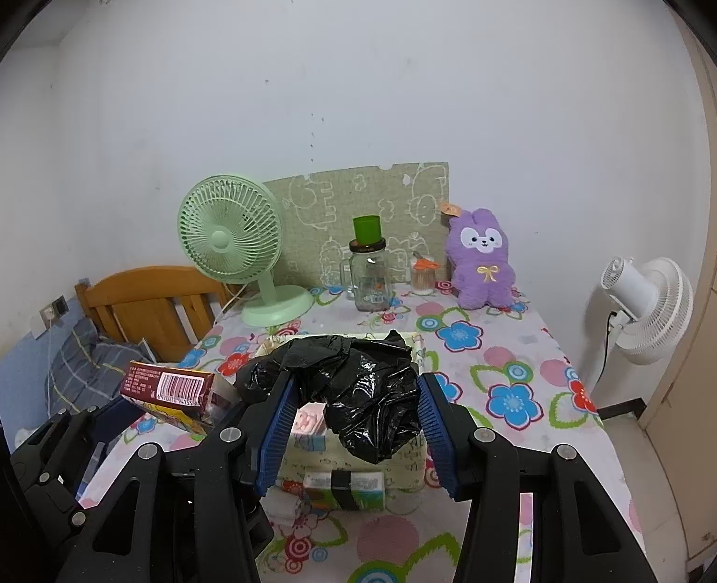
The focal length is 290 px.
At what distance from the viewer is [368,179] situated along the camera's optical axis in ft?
2.027

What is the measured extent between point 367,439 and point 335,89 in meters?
0.667

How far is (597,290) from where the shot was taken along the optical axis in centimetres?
63.6

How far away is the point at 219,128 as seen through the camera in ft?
1.916

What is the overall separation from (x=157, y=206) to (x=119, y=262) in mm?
325

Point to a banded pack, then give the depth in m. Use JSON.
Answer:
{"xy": [345, 487], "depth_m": 0.209}

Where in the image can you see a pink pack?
[310, 421]

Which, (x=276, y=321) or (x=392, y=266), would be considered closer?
(x=276, y=321)

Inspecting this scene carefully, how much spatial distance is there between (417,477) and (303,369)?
0.198 m

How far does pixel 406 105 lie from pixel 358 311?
1.535 ft

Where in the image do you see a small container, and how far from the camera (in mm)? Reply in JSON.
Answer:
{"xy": [425, 276], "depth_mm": 608}

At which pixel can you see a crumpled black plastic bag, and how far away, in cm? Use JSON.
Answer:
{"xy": [359, 388], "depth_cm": 11.1}

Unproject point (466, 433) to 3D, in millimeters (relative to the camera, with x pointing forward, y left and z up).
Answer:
(75, -33, -42)

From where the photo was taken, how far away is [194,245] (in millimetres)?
490

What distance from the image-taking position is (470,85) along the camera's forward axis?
19.11 inches

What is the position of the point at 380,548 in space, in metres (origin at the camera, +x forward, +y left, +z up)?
(0.186, -0.020, -0.235)

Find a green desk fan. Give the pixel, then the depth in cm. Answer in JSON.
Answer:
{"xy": [233, 238], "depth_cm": 46.4}

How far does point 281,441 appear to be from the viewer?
0.084 meters

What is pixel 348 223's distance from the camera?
0.669 metres

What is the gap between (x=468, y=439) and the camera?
0.071 metres

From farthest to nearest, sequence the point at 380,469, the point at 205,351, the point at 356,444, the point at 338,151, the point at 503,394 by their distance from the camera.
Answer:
the point at 338,151
the point at 205,351
the point at 503,394
the point at 380,469
the point at 356,444

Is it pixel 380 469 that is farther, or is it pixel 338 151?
pixel 338 151

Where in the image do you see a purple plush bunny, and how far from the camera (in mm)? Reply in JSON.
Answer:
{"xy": [481, 262], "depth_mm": 534}
